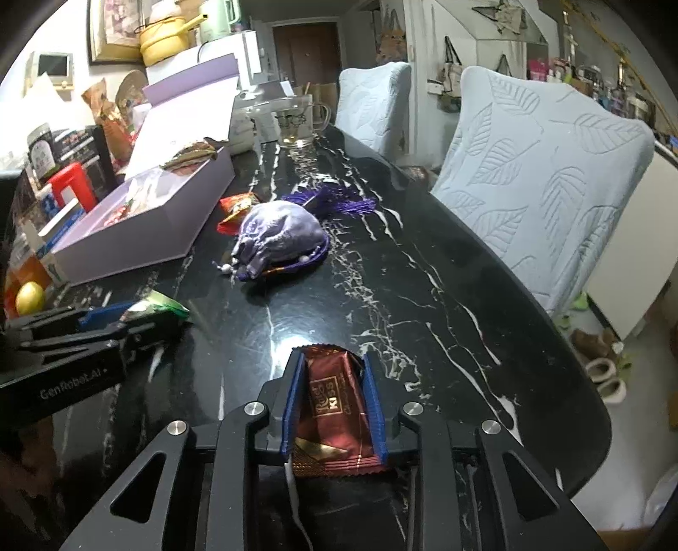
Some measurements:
Compared with the spot at pixel (311, 471), the purple tassel located at (339, 201) is farther from the lens by seventeen centimetres.
Compared with the spot at pixel (236, 126), the spot at pixel (406, 96) is farther from the lens by nine centimetres.
Compared with the spot at pixel (393, 280), the spot at pixel (238, 149) is farther from the lens by thirty-one centimetres.
Measured from the camera, the closer of the spot at pixel (279, 476) and the spot at pixel (486, 236) is the spot at pixel (279, 476).
A string stretched from the spot at pixel (279, 476) to the purple tassel located at (339, 201) would measure twenty-four centimetres.
From the spot at pixel (311, 471) to the spot at pixel (393, 280) it is thirteen centimetres.
The vector from the spot at pixel (238, 149) to the spot at pixel (406, 96) has a length of forty-five centimetres.
